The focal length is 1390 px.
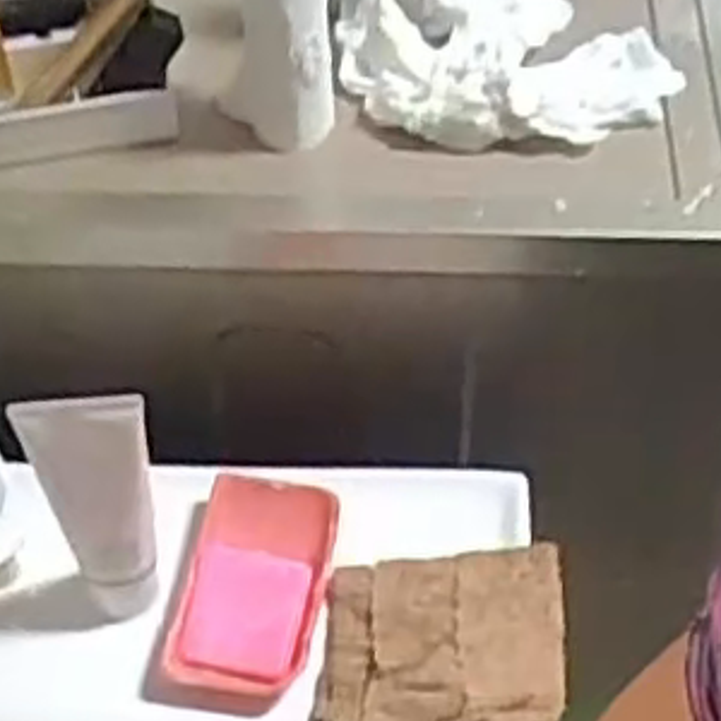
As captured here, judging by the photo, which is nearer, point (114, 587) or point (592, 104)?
point (114, 587)

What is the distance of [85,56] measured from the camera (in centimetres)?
79.8

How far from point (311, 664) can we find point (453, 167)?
287mm

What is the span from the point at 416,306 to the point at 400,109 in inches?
4.40

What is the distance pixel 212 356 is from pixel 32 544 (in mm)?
171

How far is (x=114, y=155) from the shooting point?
793 millimetres

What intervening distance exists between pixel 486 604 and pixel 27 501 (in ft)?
0.834

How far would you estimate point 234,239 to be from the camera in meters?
0.772

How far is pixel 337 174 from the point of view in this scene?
797 millimetres

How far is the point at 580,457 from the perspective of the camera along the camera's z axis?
86.5cm

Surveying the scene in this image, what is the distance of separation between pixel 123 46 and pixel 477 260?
0.230 meters

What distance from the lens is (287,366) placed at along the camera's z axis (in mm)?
866

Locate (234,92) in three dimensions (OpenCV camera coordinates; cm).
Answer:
(-7.2, -15.3, 81.2)

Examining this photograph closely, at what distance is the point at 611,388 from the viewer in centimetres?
83.1

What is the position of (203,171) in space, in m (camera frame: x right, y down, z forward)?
(-0.088, -0.105, 0.790)

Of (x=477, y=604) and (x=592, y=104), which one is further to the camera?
(x=592, y=104)

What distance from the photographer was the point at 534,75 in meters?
0.809

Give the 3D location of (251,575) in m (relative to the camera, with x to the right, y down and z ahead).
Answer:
(-0.058, 0.114, 0.733)

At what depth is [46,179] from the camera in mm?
785

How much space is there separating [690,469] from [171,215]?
1.165ft
